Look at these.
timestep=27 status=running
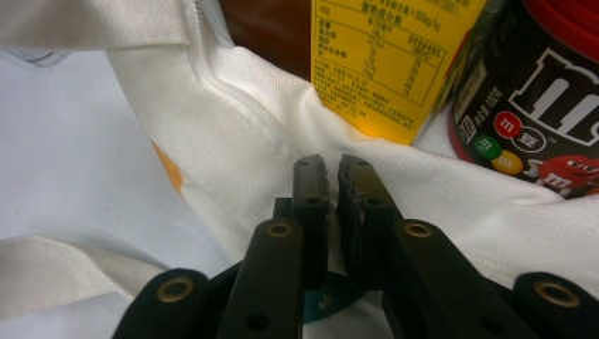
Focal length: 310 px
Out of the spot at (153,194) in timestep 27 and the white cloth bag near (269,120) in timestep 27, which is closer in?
the white cloth bag near (269,120) in timestep 27
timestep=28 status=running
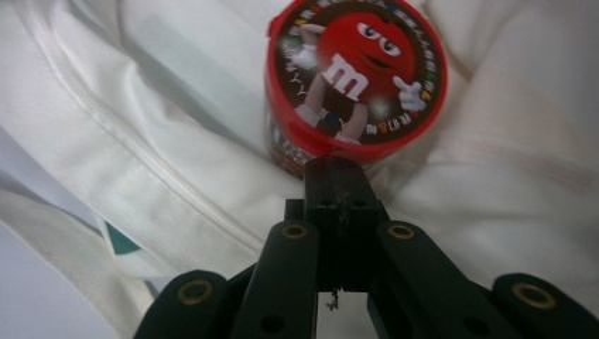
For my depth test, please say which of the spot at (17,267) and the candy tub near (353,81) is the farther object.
the spot at (17,267)
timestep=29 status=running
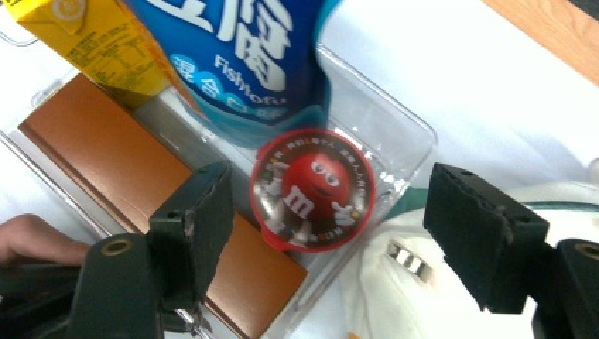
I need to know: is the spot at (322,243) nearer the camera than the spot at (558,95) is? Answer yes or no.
yes
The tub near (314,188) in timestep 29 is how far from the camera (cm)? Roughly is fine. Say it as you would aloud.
fifteen centimetres
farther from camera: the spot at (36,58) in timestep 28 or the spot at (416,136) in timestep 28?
the spot at (36,58) in timestep 28
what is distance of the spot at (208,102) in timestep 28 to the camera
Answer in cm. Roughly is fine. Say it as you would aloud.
seventeen centimetres
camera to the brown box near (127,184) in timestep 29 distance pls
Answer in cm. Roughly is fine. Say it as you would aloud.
seventeen centimetres
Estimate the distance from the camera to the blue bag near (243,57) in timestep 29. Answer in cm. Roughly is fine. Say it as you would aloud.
eleven centimetres
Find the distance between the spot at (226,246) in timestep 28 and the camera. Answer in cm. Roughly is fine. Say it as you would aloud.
fourteen centimetres
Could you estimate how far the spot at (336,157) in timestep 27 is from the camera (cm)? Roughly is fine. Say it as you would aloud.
ten centimetres
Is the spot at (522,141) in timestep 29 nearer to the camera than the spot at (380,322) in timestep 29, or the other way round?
the spot at (380,322) in timestep 29
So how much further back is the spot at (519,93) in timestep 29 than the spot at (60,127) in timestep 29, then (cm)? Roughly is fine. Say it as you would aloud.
eight centimetres
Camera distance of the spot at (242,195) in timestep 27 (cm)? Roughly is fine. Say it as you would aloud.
ten centimetres
